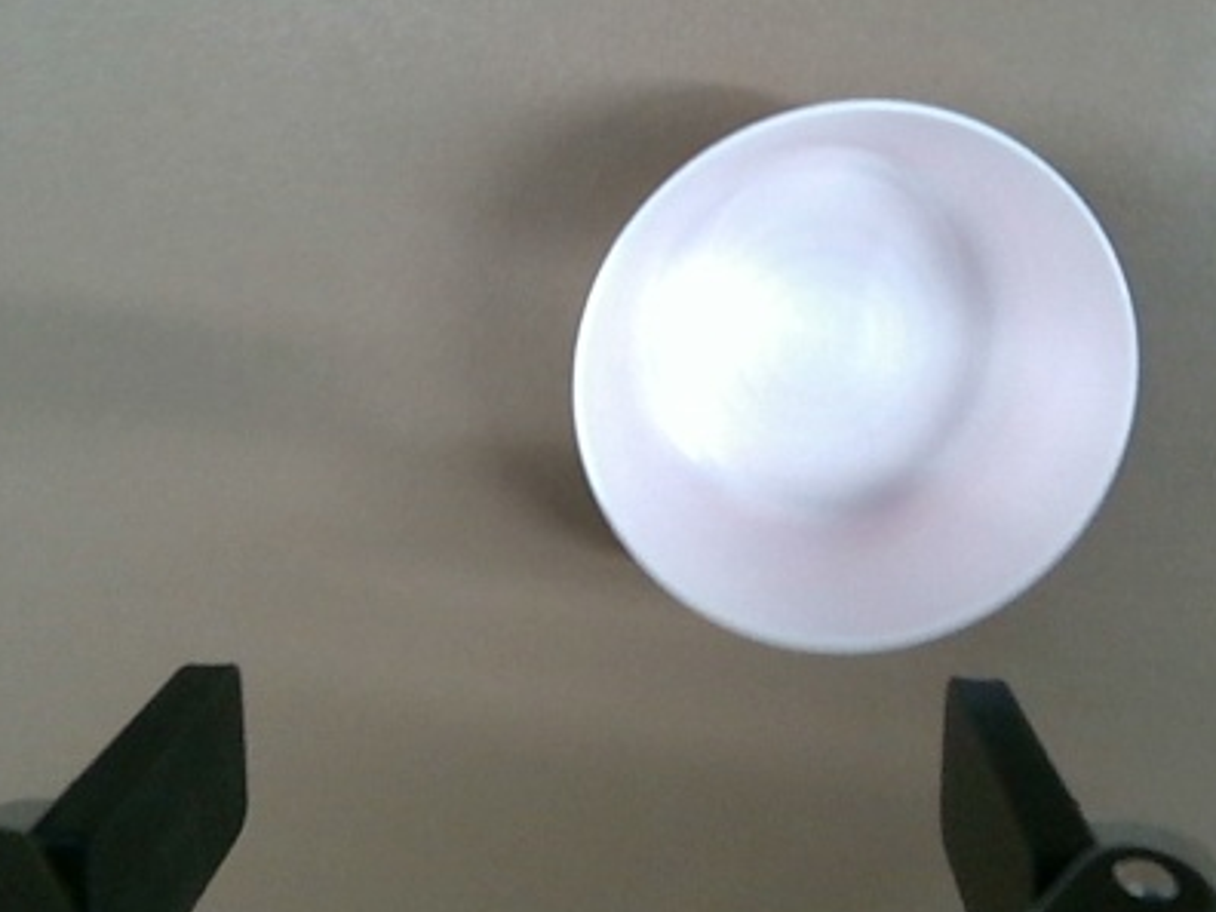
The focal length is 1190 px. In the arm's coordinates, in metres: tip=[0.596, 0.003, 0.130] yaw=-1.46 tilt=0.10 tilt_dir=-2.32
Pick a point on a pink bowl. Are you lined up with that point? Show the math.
Pink bowl: at (852, 373)
Spot straight below the gripper: (594, 521)
Offset right in the picture ≈ 0.064 m
Offset up in the picture ≈ 0.019 m
Picture right, in the arm's axes = (cos(yaw), sin(yaw)) = (cos(-1.46), sin(-1.46)) = (0.111, -0.994)
Picture up, in the arm's axes = (-sin(yaw), cos(yaw)) = (0.994, 0.111)
Move = offset right · picture right + offset up · picture up = 0.064 · (0.111, -0.994) + 0.019 · (0.994, 0.111) = (0.026, -0.062) m
New position = tip + move = (0.596, 0.003) + (0.026, -0.062) = (0.622, -0.059) m
Length of the move = √(0.026² + (-0.062)²) = 0.067 m
Lined up (within 0.02 m)? 0.067 ≥ 0.02, so no
